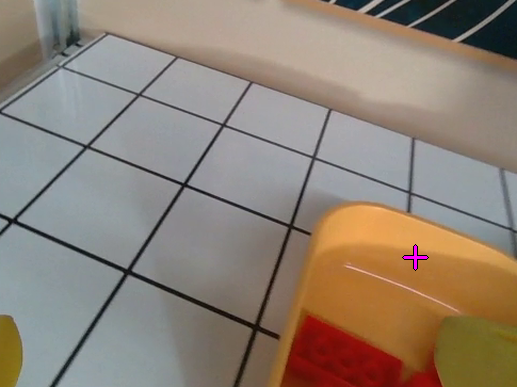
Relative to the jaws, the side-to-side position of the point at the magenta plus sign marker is 14.1 centimetres right.
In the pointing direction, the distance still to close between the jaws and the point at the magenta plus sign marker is 18.5 centimetres.
